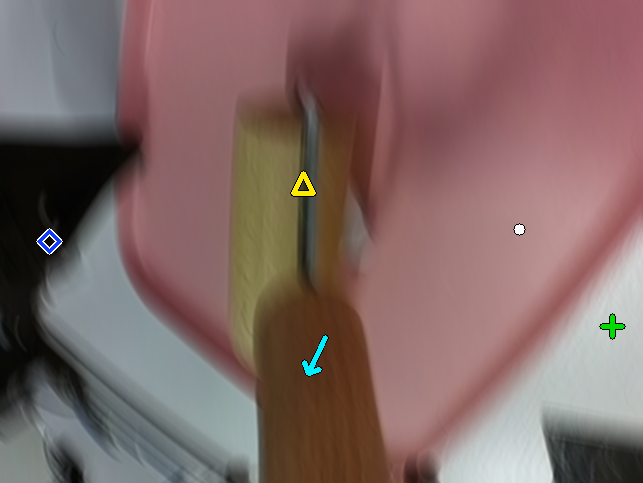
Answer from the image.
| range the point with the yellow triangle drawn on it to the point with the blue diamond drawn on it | 16.1 cm |
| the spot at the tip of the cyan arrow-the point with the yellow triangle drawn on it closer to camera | the spot at the tip of the cyan arrow |
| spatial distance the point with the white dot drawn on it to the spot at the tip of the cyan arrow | 9.8 cm |
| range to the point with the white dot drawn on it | 16.4 cm |
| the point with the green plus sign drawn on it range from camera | 15.8 cm |
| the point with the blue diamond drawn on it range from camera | 23.5 cm |
